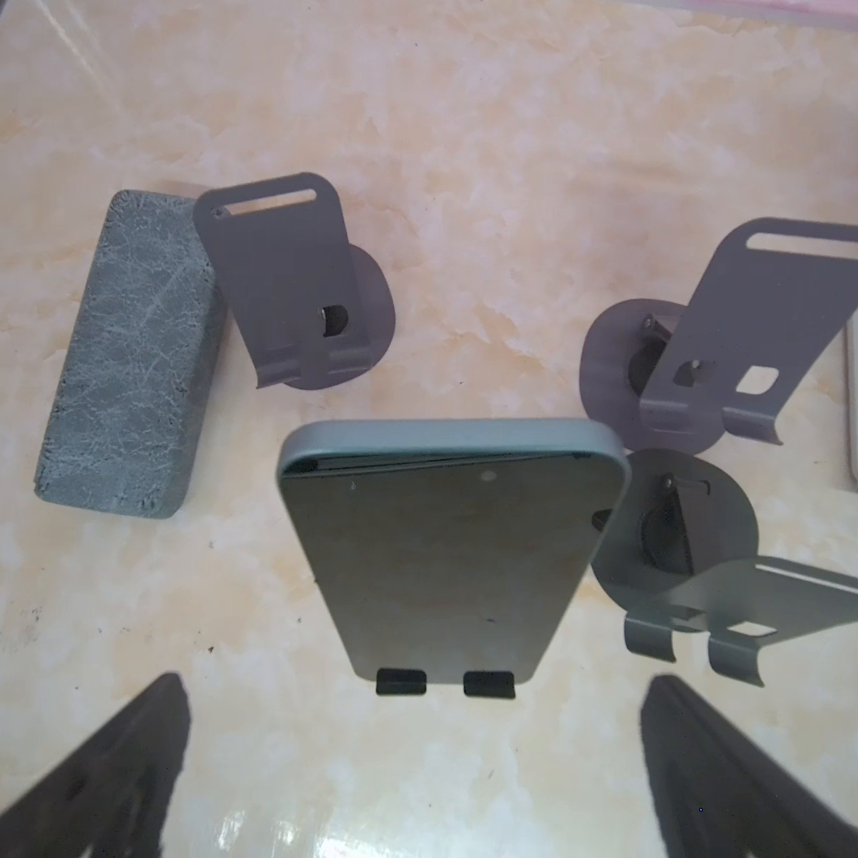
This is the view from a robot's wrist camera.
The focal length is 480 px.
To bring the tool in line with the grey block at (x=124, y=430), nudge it left.
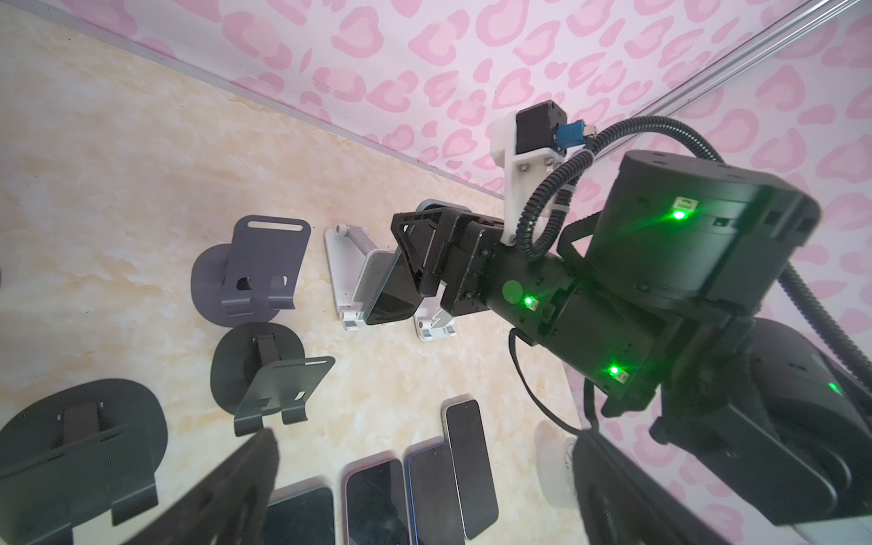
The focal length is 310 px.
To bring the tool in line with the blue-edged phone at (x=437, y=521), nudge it right.
